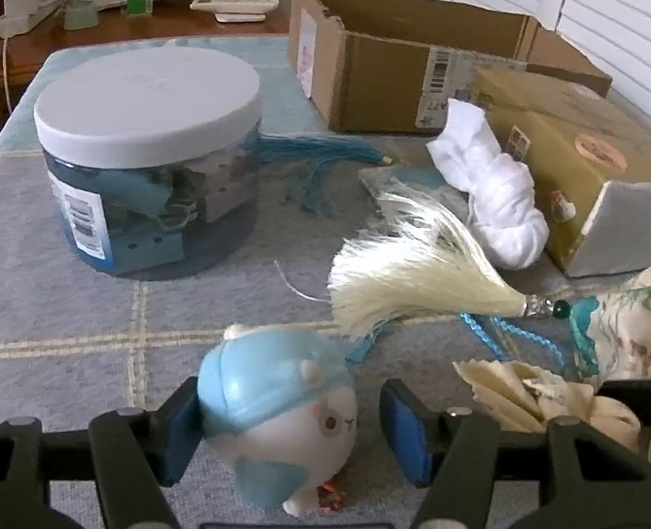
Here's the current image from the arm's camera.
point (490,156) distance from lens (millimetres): 213
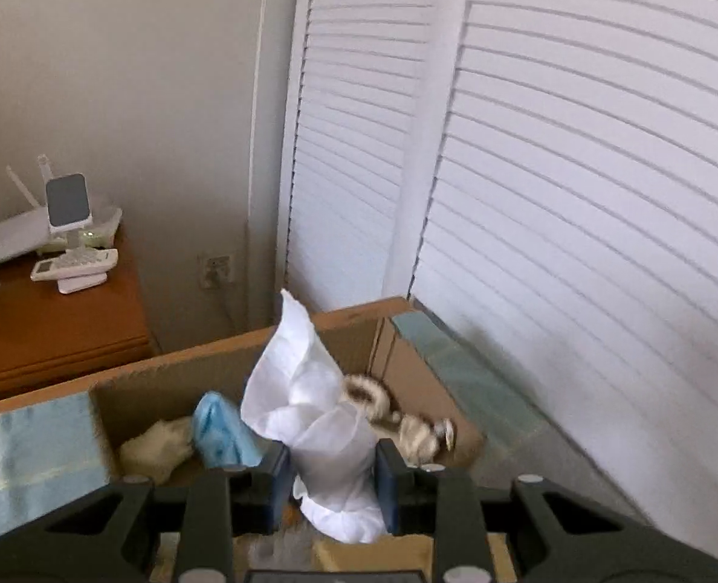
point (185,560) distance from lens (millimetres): 59
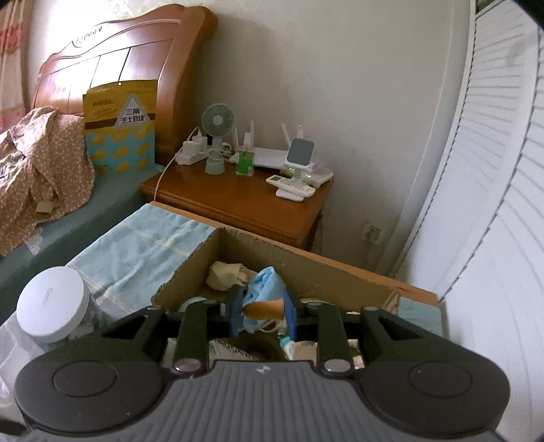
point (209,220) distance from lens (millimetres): 444
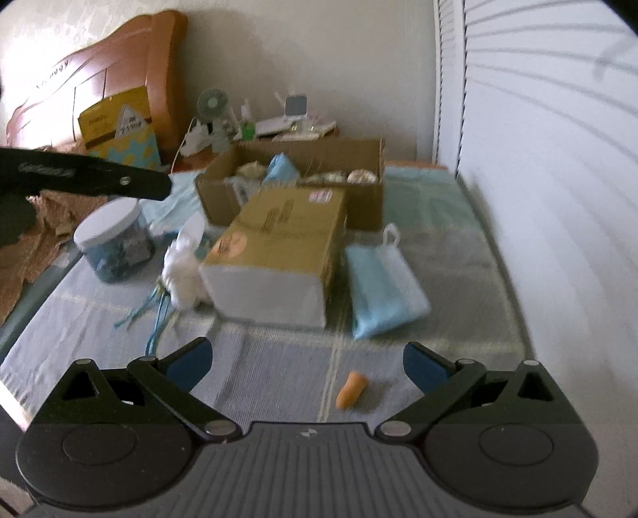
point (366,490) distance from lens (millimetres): 39
